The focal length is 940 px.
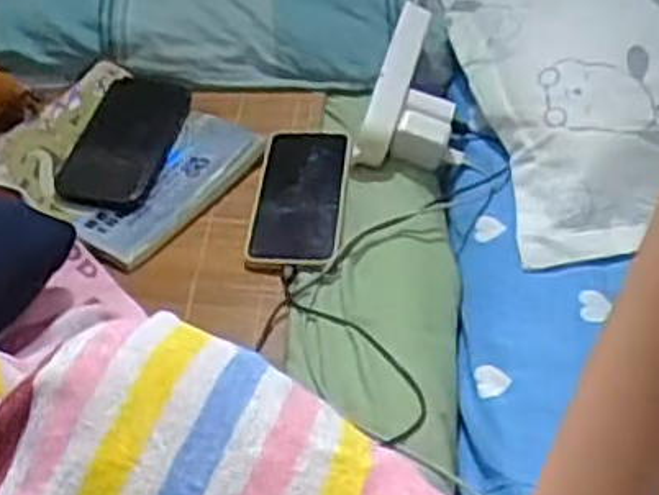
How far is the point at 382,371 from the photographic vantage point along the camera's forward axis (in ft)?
2.259

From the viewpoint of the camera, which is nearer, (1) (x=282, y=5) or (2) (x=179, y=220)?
(2) (x=179, y=220)

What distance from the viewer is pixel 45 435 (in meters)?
0.435

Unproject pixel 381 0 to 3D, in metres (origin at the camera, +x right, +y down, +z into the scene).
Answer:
(0.052, -0.250, 0.941)

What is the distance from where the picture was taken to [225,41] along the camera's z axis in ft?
3.038

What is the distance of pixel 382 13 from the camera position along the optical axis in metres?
0.929

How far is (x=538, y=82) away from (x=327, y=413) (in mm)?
463

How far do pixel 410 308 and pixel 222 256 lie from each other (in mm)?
162

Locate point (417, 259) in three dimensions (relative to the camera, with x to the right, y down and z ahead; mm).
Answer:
(73, 10, 783)

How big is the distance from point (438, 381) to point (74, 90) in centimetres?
47.2

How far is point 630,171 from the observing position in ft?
2.578

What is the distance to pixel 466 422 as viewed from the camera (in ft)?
2.240

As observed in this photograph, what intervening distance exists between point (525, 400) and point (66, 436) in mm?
350

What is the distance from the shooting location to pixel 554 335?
2.305ft

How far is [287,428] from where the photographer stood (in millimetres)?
453

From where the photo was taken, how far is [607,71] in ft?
2.724

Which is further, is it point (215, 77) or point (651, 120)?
point (215, 77)

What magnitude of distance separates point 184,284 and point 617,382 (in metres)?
0.428

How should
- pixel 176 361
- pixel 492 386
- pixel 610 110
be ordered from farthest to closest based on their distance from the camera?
pixel 610 110, pixel 492 386, pixel 176 361

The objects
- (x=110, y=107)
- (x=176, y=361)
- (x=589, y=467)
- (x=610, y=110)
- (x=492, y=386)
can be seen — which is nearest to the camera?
(x=589, y=467)

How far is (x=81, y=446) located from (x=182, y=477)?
0.161 ft

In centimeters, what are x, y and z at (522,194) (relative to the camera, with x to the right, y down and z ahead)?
(16.4, -4.5, 80.1)

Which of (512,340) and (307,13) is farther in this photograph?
(307,13)
